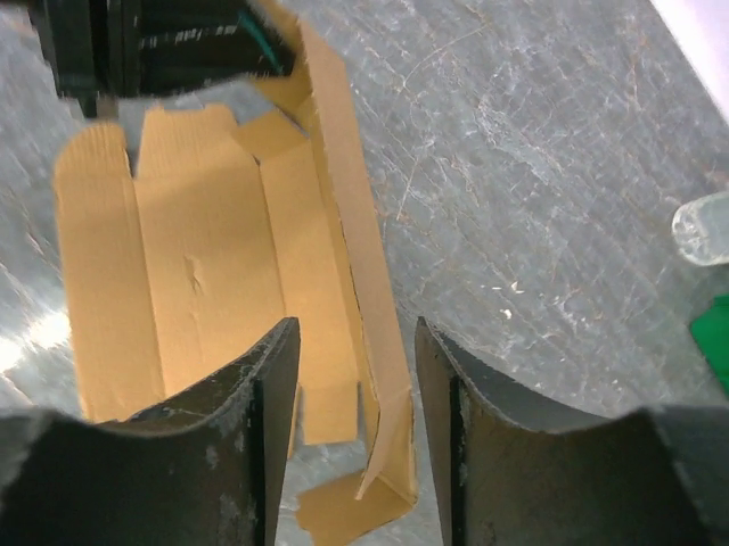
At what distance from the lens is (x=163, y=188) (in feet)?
1.073

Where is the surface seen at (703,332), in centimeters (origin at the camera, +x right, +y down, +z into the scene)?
(31.2, 5.4, 40.4)

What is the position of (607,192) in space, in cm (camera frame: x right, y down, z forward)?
(23.5, -7.8, 42.3)

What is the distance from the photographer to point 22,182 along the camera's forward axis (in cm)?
30.5

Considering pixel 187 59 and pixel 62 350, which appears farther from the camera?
pixel 62 350

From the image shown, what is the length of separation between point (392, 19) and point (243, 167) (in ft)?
0.652

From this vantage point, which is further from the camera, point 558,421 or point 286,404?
point 286,404

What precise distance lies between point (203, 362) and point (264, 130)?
0.170m

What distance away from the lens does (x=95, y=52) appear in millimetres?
144

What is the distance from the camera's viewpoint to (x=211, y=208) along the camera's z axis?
33.3cm

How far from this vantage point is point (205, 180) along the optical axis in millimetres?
335

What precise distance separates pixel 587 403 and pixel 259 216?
31.4 cm

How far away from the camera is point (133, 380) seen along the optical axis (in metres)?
0.299

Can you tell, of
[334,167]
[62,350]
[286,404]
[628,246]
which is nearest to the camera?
[286,404]

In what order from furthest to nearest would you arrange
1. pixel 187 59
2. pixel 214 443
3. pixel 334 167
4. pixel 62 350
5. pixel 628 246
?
pixel 628 246 > pixel 62 350 > pixel 334 167 > pixel 187 59 > pixel 214 443

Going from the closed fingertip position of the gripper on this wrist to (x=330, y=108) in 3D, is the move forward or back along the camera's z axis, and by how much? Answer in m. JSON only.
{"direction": "forward", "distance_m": 0.067}

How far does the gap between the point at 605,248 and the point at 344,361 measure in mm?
267

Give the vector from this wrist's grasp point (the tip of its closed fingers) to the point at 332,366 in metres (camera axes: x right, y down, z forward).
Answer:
(-0.020, 0.050, 0.179)

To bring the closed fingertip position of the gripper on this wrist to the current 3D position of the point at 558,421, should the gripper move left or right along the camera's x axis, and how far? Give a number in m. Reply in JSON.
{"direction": "right", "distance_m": 0.032}

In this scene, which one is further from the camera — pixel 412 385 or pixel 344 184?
pixel 412 385

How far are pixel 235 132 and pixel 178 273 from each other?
0.112m

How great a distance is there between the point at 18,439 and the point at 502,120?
0.436 metres

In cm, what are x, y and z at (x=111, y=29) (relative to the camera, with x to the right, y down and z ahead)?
(-8.0, -7.8, 14.0)

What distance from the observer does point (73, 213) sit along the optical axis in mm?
309

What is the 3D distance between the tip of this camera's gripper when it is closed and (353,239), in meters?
0.063

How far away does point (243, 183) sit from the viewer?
1.122ft

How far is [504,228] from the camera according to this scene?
0.389 metres
